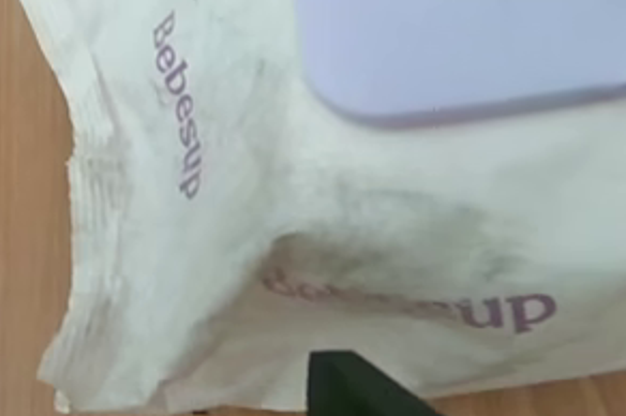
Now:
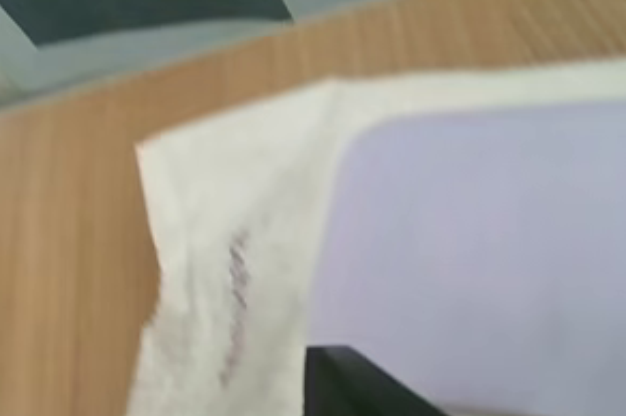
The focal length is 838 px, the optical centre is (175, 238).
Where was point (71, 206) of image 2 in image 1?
out of view
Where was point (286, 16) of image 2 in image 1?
out of view
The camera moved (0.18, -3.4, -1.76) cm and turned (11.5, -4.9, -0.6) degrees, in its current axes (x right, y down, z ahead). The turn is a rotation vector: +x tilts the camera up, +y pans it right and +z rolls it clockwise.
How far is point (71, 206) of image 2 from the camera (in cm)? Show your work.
In image 1: out of view, so can't triangulate
Depth by eye ≈ 30.7 cm
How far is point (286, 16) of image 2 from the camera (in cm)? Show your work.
In image 1: out of view, so can't triangulate
Depth by eye ≈ 32.8 cm
